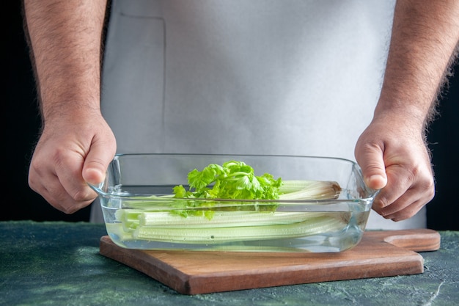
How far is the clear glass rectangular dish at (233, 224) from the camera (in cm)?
102.3
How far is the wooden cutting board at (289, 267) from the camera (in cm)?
100.7
